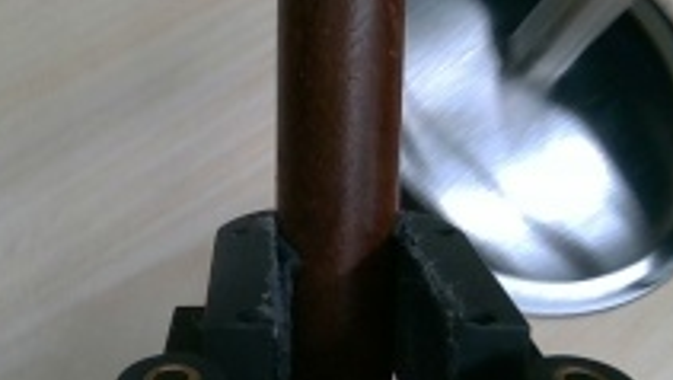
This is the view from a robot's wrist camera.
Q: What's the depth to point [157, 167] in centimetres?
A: About 19.0 cm.
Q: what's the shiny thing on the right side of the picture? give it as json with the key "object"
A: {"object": "round metal bowl or pan"}
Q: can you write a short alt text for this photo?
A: a black gripper holds a dark brown rod over a pale wood-look surface, with a shiny metal vessel behind it.
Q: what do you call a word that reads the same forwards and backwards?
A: a palindrome
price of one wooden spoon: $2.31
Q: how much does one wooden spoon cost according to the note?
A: one wooden spoon costs $2.31.
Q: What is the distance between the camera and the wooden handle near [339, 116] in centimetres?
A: About 8.8 cm.
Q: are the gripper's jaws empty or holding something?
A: holding something
